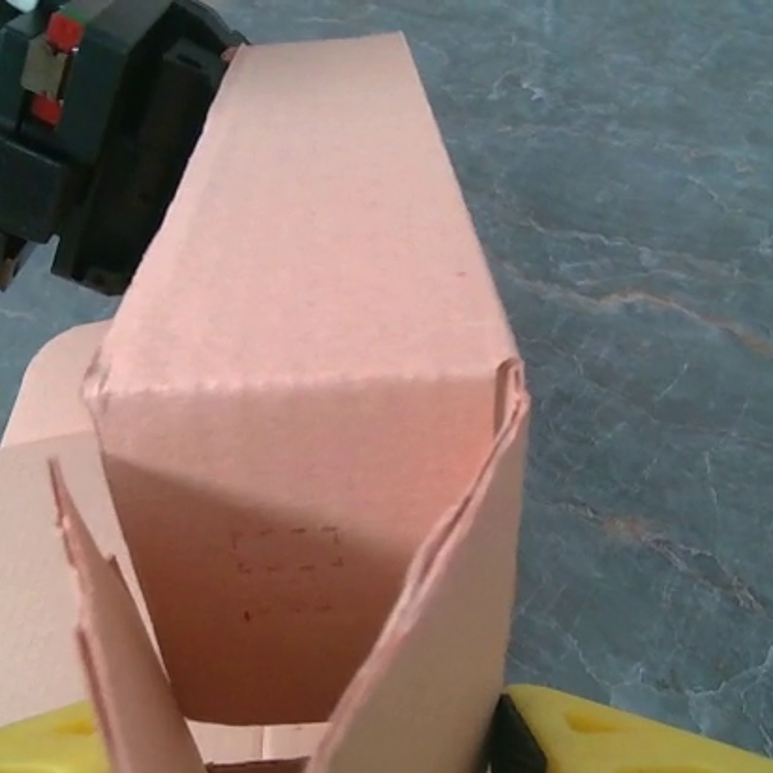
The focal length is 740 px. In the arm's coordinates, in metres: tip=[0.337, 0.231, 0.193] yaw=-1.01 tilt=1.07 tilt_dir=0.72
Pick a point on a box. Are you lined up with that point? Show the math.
Box: at (289, 338)
Spot straight below the gripper: (337, 720)
Gap right in the image ≈ 0.008 m (measured parallel to the ground, though from here the point appears left of the landing spot)
Gap up in the image ≈ 0.024 m
Image right, in the arm's axes = (cos(yaw), sin(yaw)) = (cos(-1.01), sin(-1.01)) = (0.532, -0.847)
Image up, in the arm's axes = (-sin(yaw), cos(yaw)) = (0.847, 0.532)
Move = gap right · image right + gap up · image up = 0.008 · (0.532, -0.847) + 0.024 · (0.847, 0.532) = (0.025, 0.006) m
Target = tip + move = (0.337, 0.231) + (0.025, 0.006) = (0.362, 0.237) m
Distance to move = √(0.025² + 0.006²) = 0.026 m
Lined up (within 0.02 m)? 0.026 ≥ 0.02, so no
